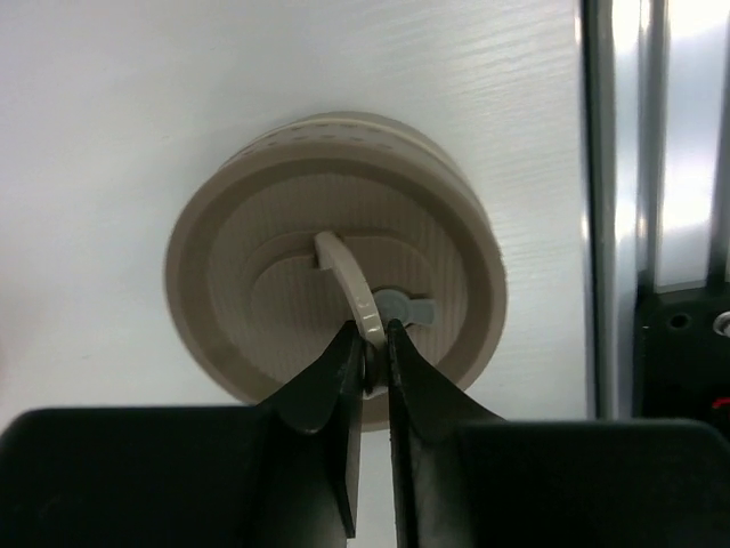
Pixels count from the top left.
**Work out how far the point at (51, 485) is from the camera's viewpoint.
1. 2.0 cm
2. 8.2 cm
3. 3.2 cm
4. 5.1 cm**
3. 3.2 cm

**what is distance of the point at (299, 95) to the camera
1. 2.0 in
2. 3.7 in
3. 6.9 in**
3. 6.9 in

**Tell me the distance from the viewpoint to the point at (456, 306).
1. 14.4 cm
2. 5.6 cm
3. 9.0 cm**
1. 14.4 cm

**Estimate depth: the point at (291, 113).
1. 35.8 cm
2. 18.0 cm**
2. 18.0 cm

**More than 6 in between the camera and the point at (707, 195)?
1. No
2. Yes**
2. Yes

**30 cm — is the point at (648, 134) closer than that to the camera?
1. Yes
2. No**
1. Yes

